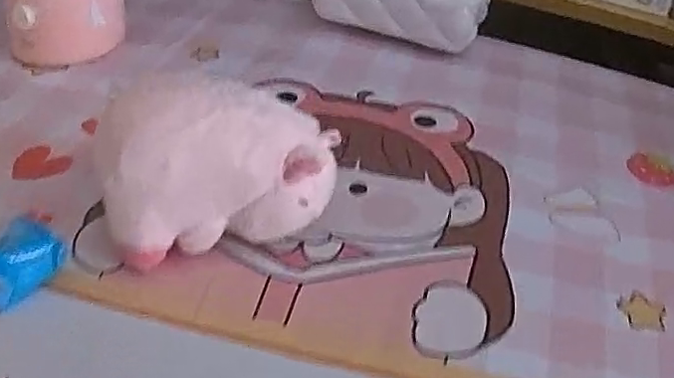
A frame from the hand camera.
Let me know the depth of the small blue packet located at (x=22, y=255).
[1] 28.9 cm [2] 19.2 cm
1
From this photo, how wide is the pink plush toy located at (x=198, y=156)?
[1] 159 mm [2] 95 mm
2
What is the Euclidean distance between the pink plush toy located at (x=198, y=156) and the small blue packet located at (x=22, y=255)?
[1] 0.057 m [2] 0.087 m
2
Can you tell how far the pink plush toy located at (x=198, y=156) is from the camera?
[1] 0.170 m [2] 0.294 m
2
